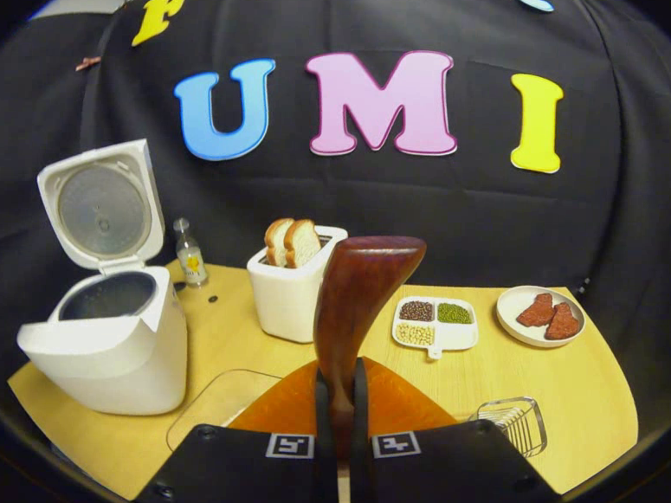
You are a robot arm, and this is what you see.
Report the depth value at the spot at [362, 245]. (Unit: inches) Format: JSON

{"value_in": 3.5}

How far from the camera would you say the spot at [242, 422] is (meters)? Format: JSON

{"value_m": 0.075}

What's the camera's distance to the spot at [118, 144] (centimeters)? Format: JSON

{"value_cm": 61.1}

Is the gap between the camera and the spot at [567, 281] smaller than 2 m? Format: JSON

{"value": true}

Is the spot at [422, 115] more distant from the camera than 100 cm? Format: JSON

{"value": false}

